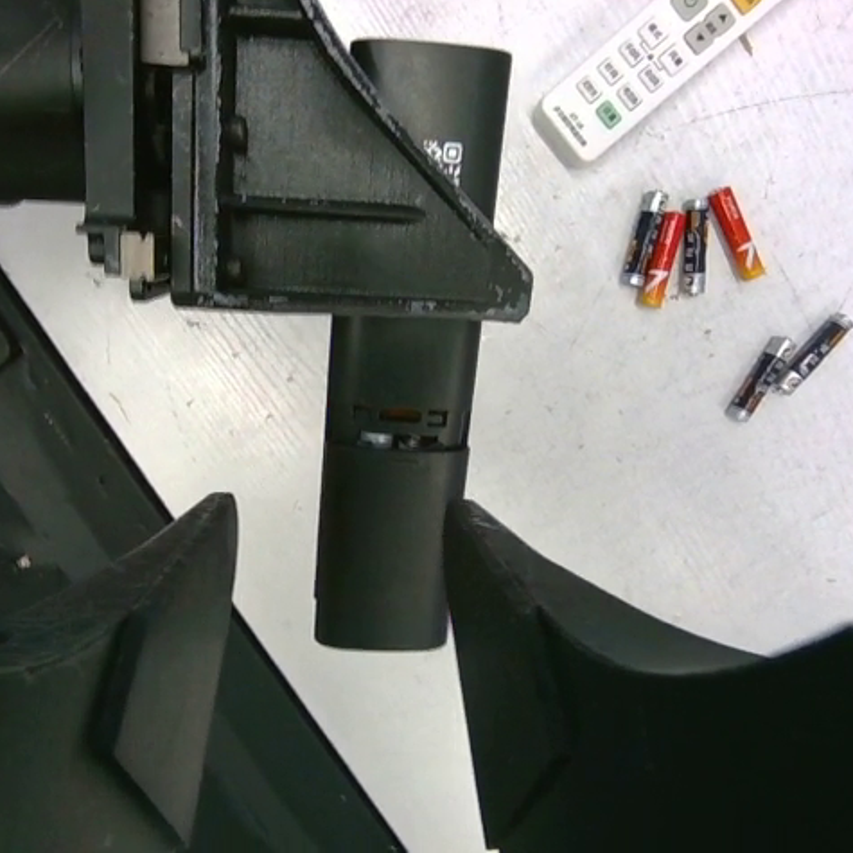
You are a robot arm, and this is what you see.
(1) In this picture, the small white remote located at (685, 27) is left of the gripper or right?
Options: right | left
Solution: right
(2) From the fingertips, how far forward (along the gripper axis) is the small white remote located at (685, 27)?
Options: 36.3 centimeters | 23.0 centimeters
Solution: 23.0 centimeters
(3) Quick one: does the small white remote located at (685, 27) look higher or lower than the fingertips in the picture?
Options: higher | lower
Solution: higher
